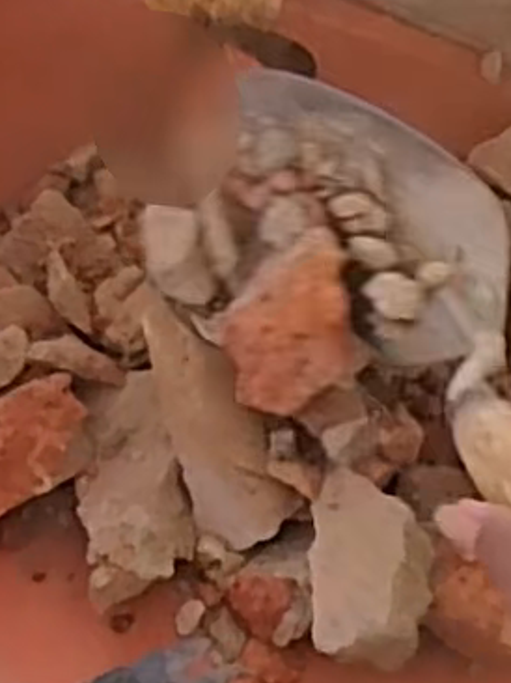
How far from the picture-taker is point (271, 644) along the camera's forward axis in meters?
0.54

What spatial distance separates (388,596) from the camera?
1.603 feet

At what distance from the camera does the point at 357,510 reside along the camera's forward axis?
1.660 feet

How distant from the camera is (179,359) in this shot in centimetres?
52.1

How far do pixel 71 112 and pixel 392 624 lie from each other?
32.5 cm

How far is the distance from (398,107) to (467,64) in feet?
0.14

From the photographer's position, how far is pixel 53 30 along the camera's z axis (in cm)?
60.9

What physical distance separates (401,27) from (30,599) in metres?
0.35

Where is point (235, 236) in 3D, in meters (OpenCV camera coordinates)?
(-0.008, -0.046, 0.510)

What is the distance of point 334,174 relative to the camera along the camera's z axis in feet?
1.55

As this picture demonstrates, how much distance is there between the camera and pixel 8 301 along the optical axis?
576 millimetres

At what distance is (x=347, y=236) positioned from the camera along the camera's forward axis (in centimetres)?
47.1

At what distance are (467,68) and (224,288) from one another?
0.20m

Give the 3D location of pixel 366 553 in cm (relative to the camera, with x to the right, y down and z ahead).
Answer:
(4.8, 9.0, 49.9)

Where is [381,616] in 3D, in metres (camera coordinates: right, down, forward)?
(0.053, 0.115, 0.488)

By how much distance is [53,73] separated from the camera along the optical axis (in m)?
0.62
